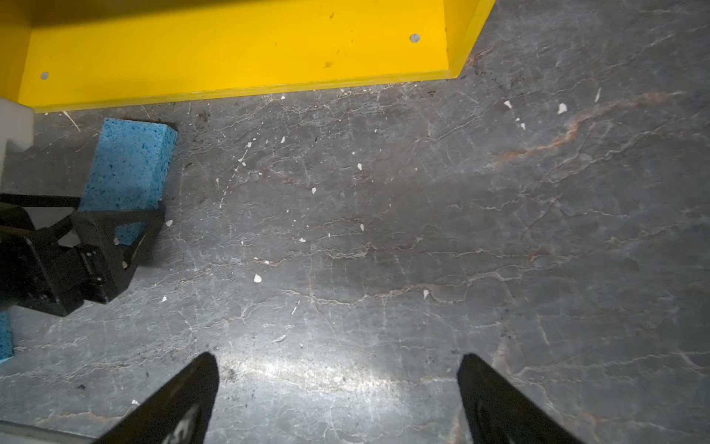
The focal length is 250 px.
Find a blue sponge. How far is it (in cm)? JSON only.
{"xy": [134, 147], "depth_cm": 25.7}
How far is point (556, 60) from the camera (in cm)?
24.0
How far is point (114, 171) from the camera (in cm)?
25.6
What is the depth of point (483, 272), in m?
0.221
